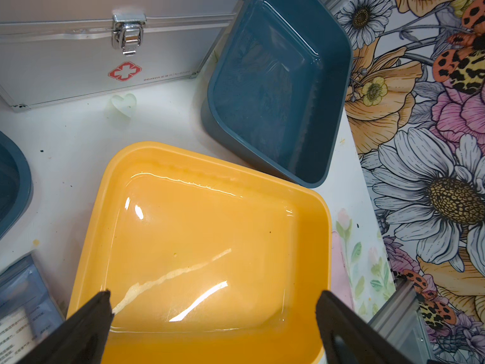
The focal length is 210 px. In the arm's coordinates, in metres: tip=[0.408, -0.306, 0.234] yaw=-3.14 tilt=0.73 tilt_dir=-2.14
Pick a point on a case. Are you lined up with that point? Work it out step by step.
Case: at (49, 50)
Going straight down, the gripper lands at: (146, 242)
Gap right in the picture ≈ -0.101 m
Gap up in the picture ≈ 0.171 m
Picture right, in the arm's axes = (cos(yaw), sin(yaw)) = (cos(-3.14), sin(-3.14)) = (-1.000, -0.002)
Picture up, in the arm's axes = (-sin(yaw), cos(yaw)) = (0.002, -1.000)
Move = gap right × picture right + gap up × picture up = -0.101 × (-1.000, -0.002) + 0.171 × (0.002, -1.000) = (0.101, -0.171) m
Goal = tip + move = (0.408, -0.306) + (0.101, -0.171) = (0.509, -0.477) m
Distance to move = √(0.101² + (-0.171)²) = 0.199 m
Lined up (within 0.02 m)? 0.199 ≥ 0.02, so no
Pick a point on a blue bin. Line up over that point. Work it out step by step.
Blue bin: at (272, 107)
Going straight down, the gripper lands at: (146, 242)
Gap right in the picture ≈ 0.236 m
Gap up in the picture ≈ 0.235 m
Picture right, in the arm's axes = (cos(yaw), sin(yaw)) = (cos(-3.14), sin(-3.14)) = (-1.000, -0.002)
Picture up, in the arm's axes = (-sin(yaw), cos(yaw)) = (0.002, -1.000)
Move = gap right × picture right + gap up × picture up = 0.236 × (-1.000, -0.002) + 0.235 × (0.002, -1.000) = (-0.236, -0.235) m
Goal = tip + move = (0.408, -0.306) + (-0.236, -0.235) = (0.172, -0.541) m
Distance to move = √((-0.236)² + (-0.235)²) = 0.333 m
Already lined up (within 0.02 m)? 0.333 ≥ 0.02, so no
